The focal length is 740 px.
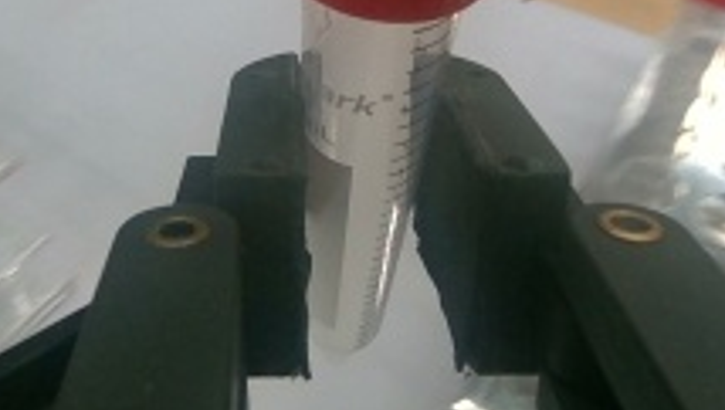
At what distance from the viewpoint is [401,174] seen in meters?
0.09

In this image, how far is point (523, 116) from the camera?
90mm

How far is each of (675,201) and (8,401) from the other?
18.4 centimetres

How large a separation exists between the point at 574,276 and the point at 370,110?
2.7 cm

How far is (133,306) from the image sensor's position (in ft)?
0.20

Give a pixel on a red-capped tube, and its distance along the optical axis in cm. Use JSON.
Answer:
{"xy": [377, 38], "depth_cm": 7.0}

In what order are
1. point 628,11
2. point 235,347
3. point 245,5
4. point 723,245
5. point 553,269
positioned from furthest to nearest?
point 628,11
point 245,5
point 723,245
point 553,269
point 235,347

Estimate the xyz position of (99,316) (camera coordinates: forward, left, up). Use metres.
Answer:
(0.061, 0.022, -0.009)

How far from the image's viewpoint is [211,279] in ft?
0.22

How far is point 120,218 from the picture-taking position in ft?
0.92

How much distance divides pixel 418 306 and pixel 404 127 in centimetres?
18.9

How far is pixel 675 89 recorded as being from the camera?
208 millimetres

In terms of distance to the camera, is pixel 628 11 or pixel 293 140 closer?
pixel 293 140

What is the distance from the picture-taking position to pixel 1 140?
0.991 ft

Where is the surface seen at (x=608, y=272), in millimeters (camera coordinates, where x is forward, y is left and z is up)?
(70, -22, -6)

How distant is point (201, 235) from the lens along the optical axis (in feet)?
0.24

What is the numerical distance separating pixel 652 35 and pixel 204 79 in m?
0.24

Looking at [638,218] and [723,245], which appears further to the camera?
[723,245]
